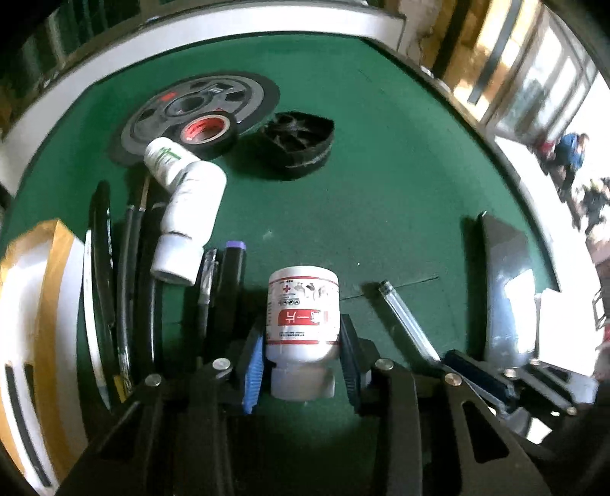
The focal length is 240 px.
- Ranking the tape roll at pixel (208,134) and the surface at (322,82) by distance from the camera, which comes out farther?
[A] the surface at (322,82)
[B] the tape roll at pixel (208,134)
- [A] the surface at (322,82)
